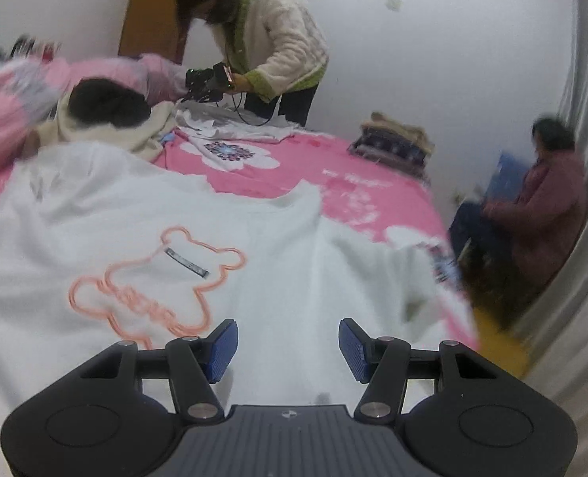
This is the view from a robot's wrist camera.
**Question:** Check the photo: how much farther is pixel column 346, row 4 than pixel column 94, row 316?
**Answer:** Pixel column 346, row 4 sits 118 centimeters further back.

**Question:** I'd like to know how much farther pixel column 472, row 45 is than pixel column 73, row 242 from where the camera is.
**Answer:** It's 98 centimeters farther away.

**Question:** Depth estimate for pixel column 378, row 59, please.
**Answer:** Roughly 146 centimeters from the viewpoint.

**Question:** What depth would a depth sensor at the camera report for pixel column 252, row 371?
**Answer:** 19 centimeters, roughly.

**Question:** Find the distance between pixel column 260, row 358 and the camera.
**Answer:** Roughly 20 centimeters.

